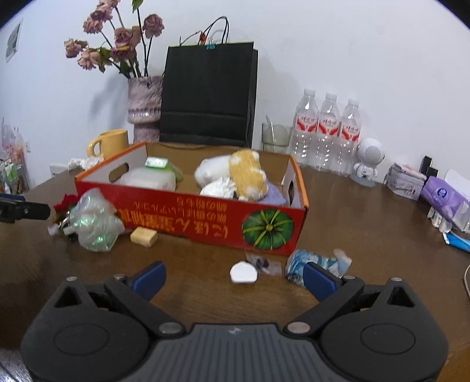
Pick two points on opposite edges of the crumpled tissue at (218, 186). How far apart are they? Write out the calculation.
Real size ~ 4.8 cm
Edge pixels: (205, 185), (234, 189)
Apparent size = sqrt((234 - 205)**2 + (189 - 185)**2) = 29 px
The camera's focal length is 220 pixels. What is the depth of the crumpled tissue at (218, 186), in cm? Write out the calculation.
Depth = focal length * real size / apparent size = 220 * 4.8 / 29 = 36.4 cm
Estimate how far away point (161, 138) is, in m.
0.579
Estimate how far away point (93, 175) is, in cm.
29.9
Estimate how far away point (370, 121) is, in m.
0.504
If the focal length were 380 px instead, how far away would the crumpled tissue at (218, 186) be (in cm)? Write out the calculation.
Depth = focal length * real size / apparent size = 380 * 4.8 / 29 = 62.9 cm
